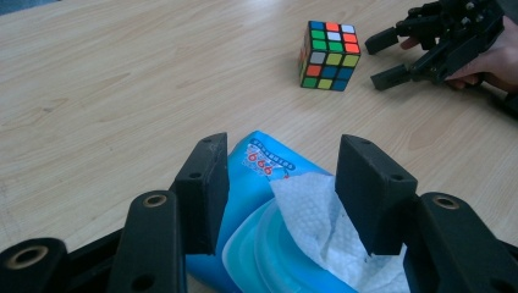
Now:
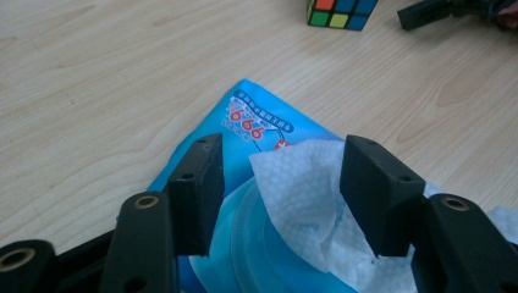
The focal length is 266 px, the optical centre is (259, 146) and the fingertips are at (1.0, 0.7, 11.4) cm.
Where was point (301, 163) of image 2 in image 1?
[305, 188]
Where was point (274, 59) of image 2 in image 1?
[275, 114]
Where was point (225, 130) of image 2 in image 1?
[245, 167]
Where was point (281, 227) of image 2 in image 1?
[293, 233]
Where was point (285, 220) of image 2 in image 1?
[296, 228]
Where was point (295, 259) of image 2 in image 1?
[304, 258]
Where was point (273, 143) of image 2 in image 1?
[280, 177]
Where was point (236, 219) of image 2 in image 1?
[257, 232]
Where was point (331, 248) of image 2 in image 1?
[328, 253]
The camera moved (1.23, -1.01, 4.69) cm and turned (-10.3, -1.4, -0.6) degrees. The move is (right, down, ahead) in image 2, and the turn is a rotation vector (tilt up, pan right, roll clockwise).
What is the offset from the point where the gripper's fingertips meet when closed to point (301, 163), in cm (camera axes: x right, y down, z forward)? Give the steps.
Same point in image 1: (305, 188)
Lens distortion: small
With the camera's turn undone = (305, 188) rotated by (10.3, 1.4, 0.6) degrees = (311, 140)
Shift in y = 140 - 163 = -23 px
Pixels from centre = 140 - 146 = -6 px
Depth = (focal length × move down - pixels from centre × move ahead) / shift = (266 × (-1.01) - (-6) × 4.69) / (-23) = (-268.66 - (-28.14)) / (-23) = -240.52 / (-23) = 10.5 cm
Right of the camera = (x - centre x) × depth / focal length = (301 - 259) × 10.5 / 266 = 1.7 cm
Down from the camera = (y - centre y) × depth / focal length = (163 - 146) × 10.5 / 266 = 0.7 cm
From the fingertips = (right, down, depth) - fingertips = (1.7, 0.7, 10.5) - (1.0, 0.7, 11.4) = (0.7, 0.0, -0.9) cm
If I closed now, would that point be between the fingertips? yes
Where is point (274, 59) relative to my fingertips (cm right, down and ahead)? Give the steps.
Same point in image 1: (275, 114)
Lens distortion: small
With the camera's turn undone = (275, 114) rotated by (10.3, 1.4, 0.6) degrees = (283, 64)
Shift in x = 283 - 274 = 9 px, too small to triangulate
Depth by eye ≈ 24.5 cm
Right of the camera = (x - centre x) × depth / focal length = (274 - 259) × 24.5 / 266 = 1.4 cm
Down from the camera = (y - centre y) × depth / focal length = (59 - 146) × 24.5 / 266 = -8.0 cm
From the fingertips = (right, down, depth) - fingertips = (1.4, -8.0, 24.5) - (1.0, 0.7, 11.4) = (0.4, -8.7, 13.1) cm
If I closed now, would that point be between the fingertips? no
